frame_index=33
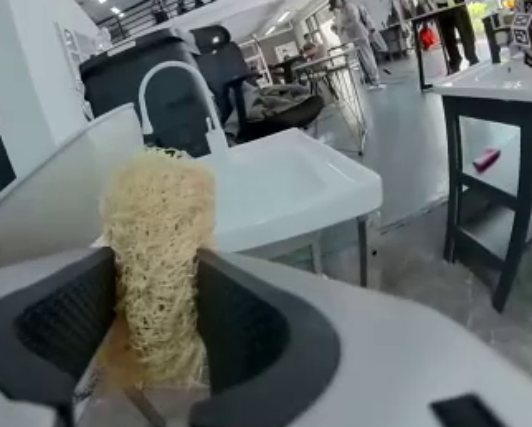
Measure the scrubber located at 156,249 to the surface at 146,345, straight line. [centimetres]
4.6 cm

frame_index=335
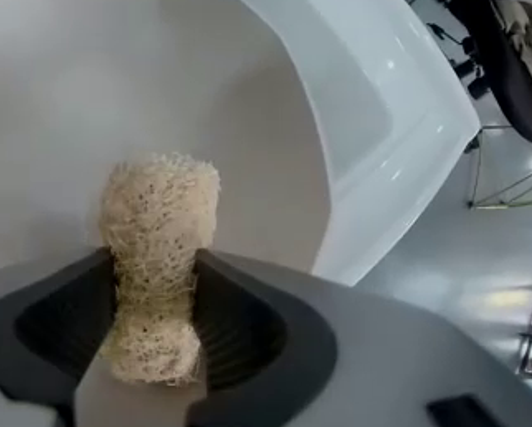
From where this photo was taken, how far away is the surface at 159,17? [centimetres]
14.5 cm

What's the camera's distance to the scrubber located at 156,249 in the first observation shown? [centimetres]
8.9 cm

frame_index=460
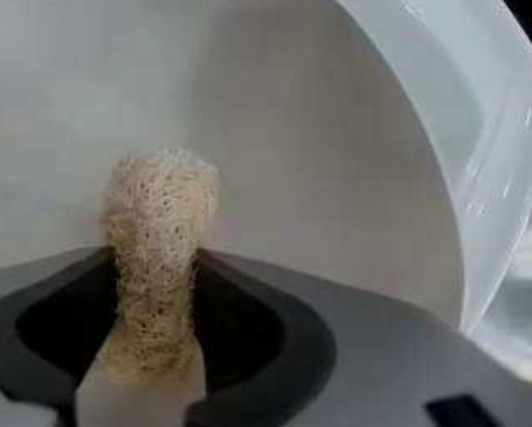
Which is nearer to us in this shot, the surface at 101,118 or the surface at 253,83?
The surface at 101,118

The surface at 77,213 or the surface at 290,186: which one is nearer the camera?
The surface at 77,213

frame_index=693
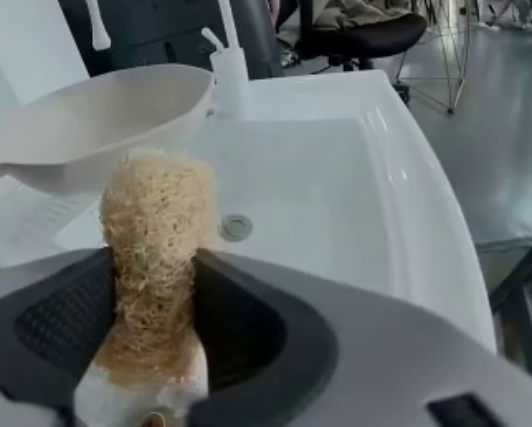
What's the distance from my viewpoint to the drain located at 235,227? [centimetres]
28.1 cm

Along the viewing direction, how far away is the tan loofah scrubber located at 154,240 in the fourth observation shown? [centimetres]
9.5 cm

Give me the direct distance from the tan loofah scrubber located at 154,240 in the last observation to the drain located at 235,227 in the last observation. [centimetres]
18.7 cm

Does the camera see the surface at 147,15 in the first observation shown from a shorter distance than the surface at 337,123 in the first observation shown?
No

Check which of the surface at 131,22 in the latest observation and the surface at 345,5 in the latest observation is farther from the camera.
The surface at 345,5 in the latest observation

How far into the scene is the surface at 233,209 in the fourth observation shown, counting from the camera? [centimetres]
29.9 cm

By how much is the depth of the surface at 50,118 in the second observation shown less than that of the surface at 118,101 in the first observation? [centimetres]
72.3 cm

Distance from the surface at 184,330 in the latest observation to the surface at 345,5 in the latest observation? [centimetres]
122.0 cm

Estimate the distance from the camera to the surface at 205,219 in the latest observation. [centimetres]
10.8 cm

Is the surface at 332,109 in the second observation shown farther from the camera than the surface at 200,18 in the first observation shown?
No

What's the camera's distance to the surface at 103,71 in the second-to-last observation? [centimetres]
9.8 cm

